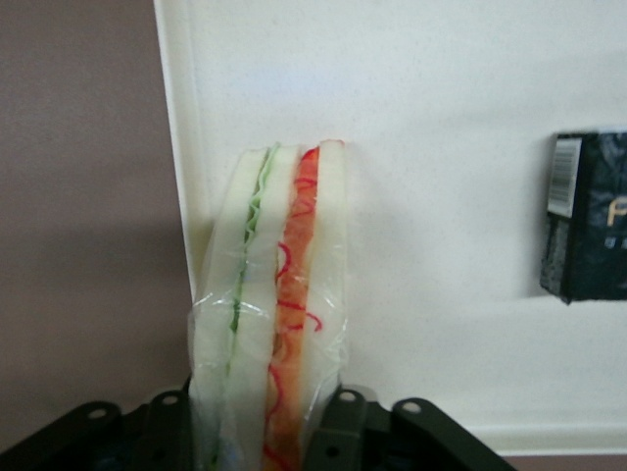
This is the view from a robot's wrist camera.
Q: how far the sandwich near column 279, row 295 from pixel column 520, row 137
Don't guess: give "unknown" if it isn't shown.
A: 138 mm
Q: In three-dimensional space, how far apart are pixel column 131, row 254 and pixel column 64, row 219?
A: 38 mm
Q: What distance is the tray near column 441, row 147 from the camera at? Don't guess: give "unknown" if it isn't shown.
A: 178 mm
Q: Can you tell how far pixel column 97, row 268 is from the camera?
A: 198 mm
